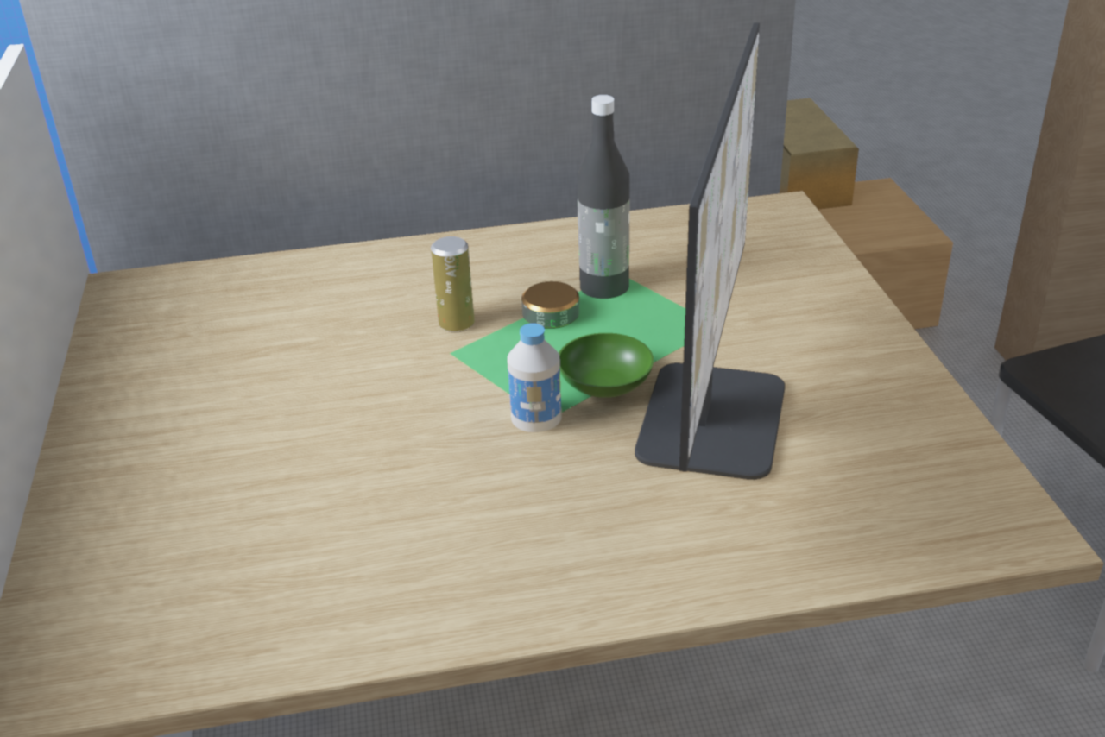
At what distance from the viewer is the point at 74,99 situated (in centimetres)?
189.4

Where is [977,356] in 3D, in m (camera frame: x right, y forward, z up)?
(1.128, 3.174, 0.031)

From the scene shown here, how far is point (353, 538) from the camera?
4.543ft

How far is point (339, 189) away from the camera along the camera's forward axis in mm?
2062

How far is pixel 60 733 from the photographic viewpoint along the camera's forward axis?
1.170 m

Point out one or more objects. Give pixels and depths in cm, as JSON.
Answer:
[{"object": "bottle", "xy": [603, 210], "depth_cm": 171.4}]

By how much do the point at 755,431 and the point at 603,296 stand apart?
390 millimetres

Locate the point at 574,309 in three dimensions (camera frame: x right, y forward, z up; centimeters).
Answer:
(3.2, 173.4, 8.6)

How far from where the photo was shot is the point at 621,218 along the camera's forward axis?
1.732 metres

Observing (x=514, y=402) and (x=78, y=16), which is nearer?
(x=514, y=402)

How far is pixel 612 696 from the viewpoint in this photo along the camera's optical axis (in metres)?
2.285

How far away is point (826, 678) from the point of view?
7.555 feet

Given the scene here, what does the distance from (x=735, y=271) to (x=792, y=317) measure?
0.203 m

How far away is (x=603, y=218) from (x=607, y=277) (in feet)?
0.322

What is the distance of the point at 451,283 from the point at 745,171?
17.25 inches

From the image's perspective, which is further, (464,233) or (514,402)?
(464,233)

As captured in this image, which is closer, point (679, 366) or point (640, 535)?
point (640, 535)

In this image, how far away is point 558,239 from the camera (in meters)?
1.959
